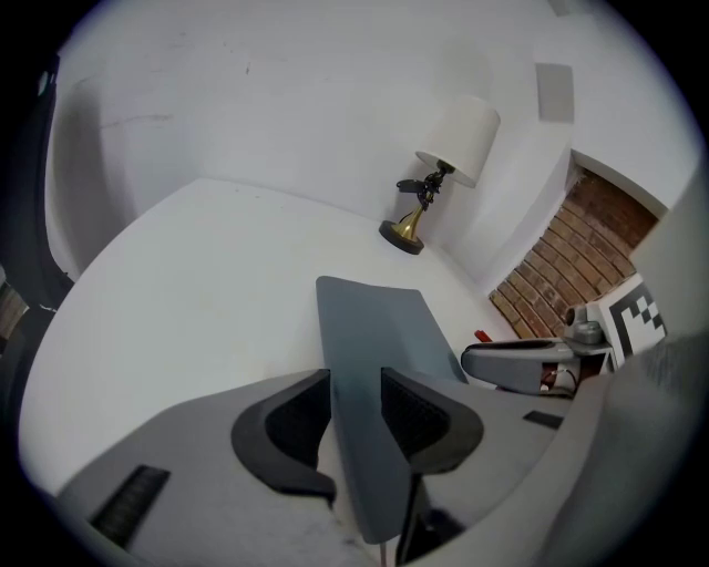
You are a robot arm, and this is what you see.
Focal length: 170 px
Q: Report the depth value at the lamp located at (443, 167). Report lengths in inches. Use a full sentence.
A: The z-distance from the camera to the lamp located at (443, 167) is 12.5 inches.
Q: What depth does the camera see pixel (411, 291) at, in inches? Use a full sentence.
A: Seen from the camera, pixel (411, 291) lies at a depth of 10.5 inches.
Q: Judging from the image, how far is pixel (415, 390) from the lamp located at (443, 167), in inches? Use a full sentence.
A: Measured point to point, pixel (415, 390) and the lamp located at (443, 167) are 17.5 inches apart.
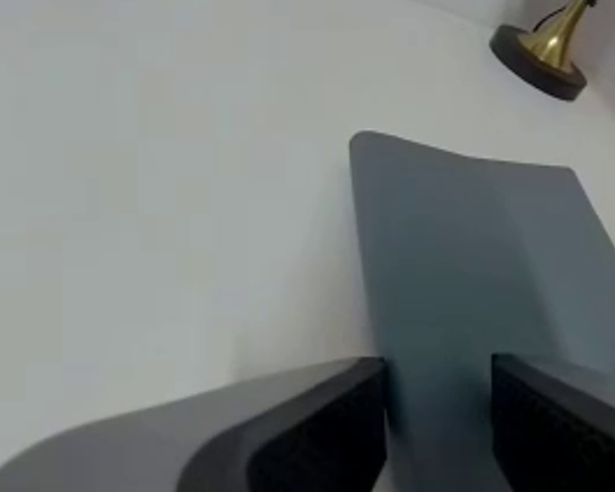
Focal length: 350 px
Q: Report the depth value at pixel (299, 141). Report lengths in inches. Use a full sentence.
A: The z-distance from the camera to pixel (299, 141) is 7.0 inches.
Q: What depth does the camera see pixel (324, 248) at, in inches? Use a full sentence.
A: Seen from the camera, pixel (324, 248) lies at a depth of 5.8 inches.
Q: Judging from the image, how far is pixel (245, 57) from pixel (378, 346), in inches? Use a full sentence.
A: Measured point to point, pixel (245, 57) and pixel (378, 346) are 7.4 inches apart.
